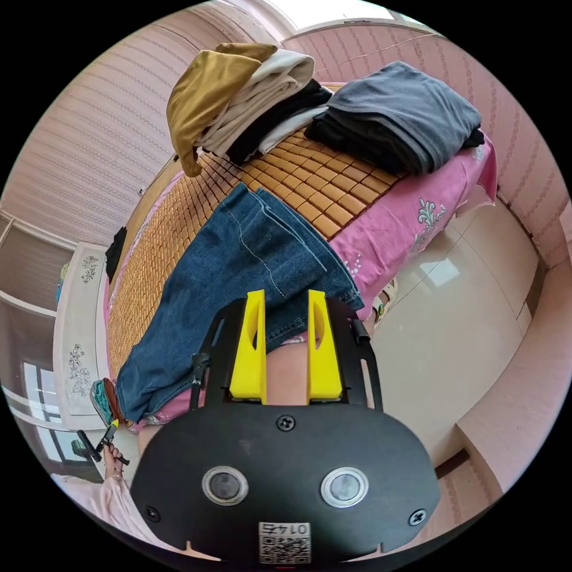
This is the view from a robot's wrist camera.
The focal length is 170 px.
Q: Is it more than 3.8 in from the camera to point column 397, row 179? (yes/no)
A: Yes.
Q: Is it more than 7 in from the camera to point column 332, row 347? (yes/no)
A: No.
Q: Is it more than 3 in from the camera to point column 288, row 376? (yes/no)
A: Yes.
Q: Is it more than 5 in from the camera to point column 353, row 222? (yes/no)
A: Yes.
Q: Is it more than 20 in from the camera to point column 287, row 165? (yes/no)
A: No.
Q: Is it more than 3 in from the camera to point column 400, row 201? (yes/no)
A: Yes.
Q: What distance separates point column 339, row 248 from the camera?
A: 7.7 in.
